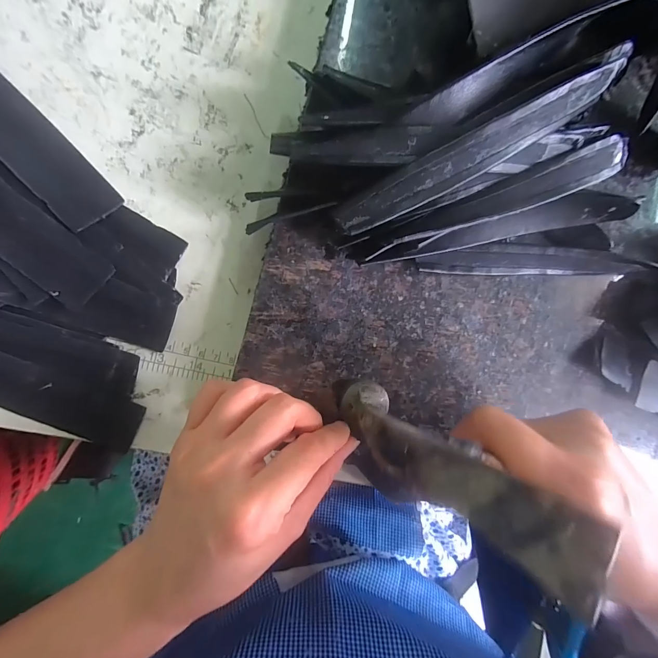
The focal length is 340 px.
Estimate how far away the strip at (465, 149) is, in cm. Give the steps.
Edge pixels: (342, 228), (632, 50)
Actual span ≈ 18.1 cm
Apparent span = sqrt((632 - 342)^2 + (228 - 50)^2) = 340 px
Depth = focal length * actual span / apparent span = 340 * 18.1 / 340 = 18.1 cm
